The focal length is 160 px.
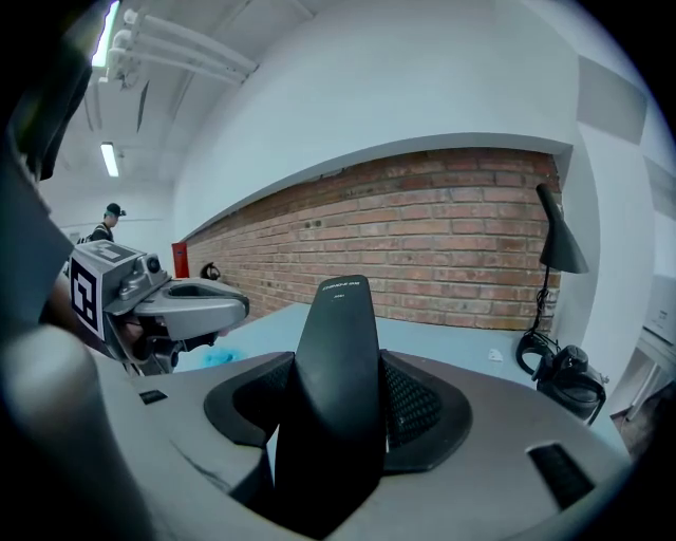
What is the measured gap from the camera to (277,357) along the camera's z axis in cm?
9.2

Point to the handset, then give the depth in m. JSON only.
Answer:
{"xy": [340, 381], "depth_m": 0.084}

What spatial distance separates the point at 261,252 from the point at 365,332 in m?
1.135

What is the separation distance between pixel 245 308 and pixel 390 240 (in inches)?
23.30

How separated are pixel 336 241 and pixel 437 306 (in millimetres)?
528

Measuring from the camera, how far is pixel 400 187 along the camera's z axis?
57.1 centimetres

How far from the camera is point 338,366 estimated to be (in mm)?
92

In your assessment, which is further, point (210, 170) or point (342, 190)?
point (210, 170)

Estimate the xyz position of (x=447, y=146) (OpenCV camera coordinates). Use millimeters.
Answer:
(378, -425, 405)

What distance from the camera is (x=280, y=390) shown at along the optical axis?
8.2 cm

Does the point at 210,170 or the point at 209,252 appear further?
the point at 209,252

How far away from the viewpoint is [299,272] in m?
0.907

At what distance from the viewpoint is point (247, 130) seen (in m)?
0.824

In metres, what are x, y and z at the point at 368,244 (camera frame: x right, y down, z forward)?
(0.132, -0.108, 0.680)

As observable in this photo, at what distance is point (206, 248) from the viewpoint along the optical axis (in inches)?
68.83

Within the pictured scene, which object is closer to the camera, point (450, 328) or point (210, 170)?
point (450, 328)

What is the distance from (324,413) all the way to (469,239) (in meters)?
0.657

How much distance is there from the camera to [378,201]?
626mm
